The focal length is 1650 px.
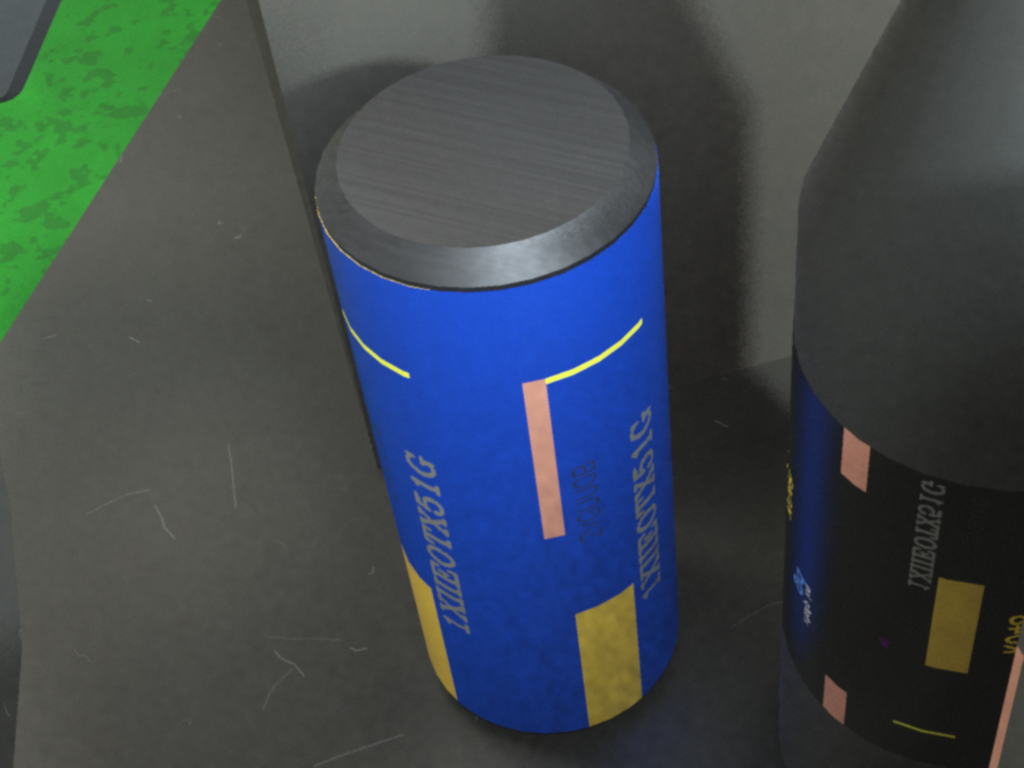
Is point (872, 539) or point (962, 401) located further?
point (872, 539)

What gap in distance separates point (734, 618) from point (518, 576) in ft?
0.25

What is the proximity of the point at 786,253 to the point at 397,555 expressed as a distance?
110 millimetres

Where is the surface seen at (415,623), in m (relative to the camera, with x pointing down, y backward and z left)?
(0.052, -0.355, 0.021)

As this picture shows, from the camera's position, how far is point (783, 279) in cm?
37.6

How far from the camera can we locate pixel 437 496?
0.28 m

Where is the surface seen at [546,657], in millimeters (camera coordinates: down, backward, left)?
(51, -308, -6)

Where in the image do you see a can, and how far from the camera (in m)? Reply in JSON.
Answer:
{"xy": [515, 377], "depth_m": 0.250}

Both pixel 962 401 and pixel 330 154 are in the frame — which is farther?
pixel 330 154

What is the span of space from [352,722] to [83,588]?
0.07 meters

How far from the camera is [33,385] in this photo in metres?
0.41

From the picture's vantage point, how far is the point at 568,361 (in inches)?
9.88

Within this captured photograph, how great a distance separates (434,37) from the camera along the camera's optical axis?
0.30 m

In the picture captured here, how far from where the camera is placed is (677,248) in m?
0.36

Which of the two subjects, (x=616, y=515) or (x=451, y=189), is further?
(x=616, y=515)

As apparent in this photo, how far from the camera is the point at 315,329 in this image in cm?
41.8

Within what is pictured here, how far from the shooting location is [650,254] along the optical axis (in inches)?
9.97

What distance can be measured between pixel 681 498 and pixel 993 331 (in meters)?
0.17
